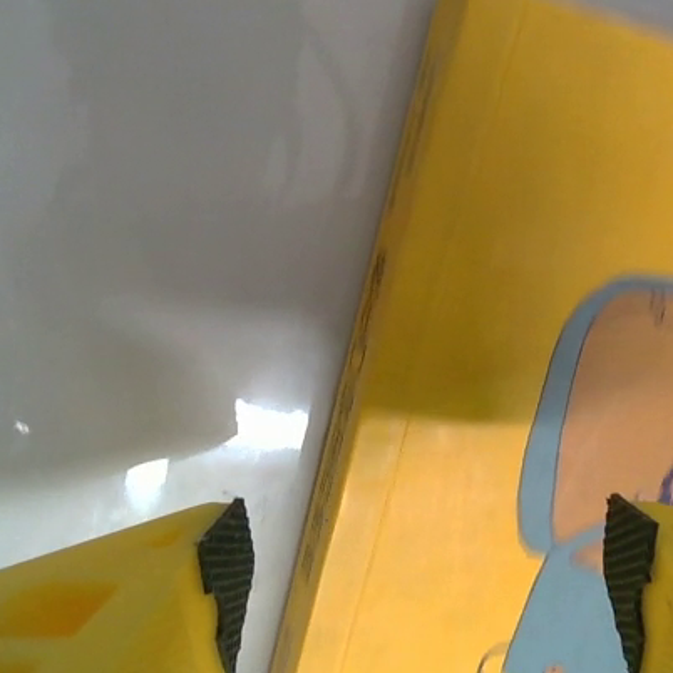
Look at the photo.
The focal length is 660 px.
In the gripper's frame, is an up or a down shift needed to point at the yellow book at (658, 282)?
up
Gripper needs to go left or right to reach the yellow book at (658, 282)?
right
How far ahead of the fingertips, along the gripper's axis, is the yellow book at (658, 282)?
2.8 centimeters
